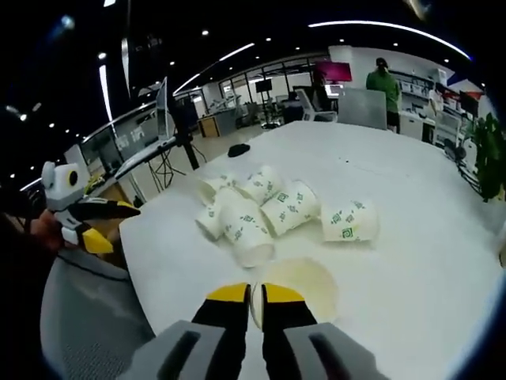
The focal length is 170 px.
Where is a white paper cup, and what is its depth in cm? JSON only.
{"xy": [245, 227], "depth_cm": 22.4}
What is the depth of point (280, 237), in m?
0.272
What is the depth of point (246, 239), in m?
0.215
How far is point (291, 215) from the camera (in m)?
0.248
